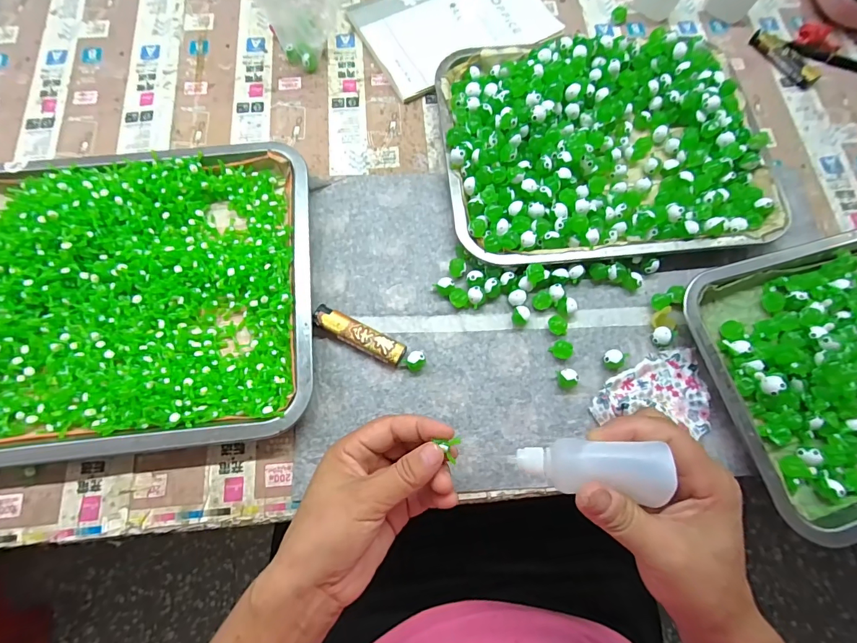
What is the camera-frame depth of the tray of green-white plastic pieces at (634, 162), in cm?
38.2
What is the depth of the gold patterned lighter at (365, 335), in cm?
33.4
